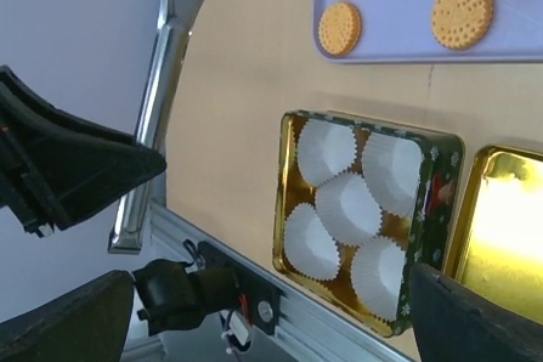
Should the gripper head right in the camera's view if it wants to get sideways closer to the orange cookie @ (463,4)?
Yes
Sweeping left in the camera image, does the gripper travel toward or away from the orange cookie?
Away from
